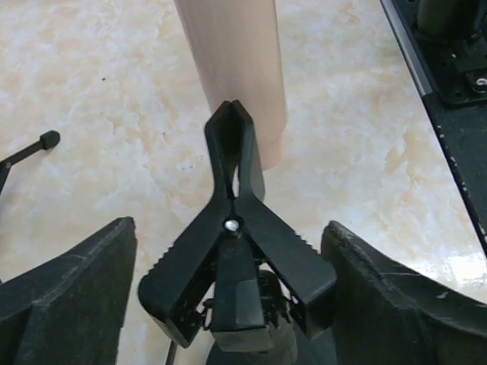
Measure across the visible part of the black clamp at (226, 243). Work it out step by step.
True size ≈ 4.2 cm
Edges: (139, 291), (276, 216)
Size in the image = sqrt((276 - 139)^2 + (291 - 216)^2) = 156 px
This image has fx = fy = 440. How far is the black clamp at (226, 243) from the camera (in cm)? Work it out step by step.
Depth = focal length * true size / size in the image = 440 * 4.2 / 156 = 11.8 cm
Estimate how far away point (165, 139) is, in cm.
43.9
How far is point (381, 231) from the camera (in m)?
0.35
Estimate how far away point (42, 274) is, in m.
0.10
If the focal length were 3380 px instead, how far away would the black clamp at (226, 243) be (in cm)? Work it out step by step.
Depth = focal length * true size / size in the image = 3380 * 4.2 / 156 = 91.0 cm
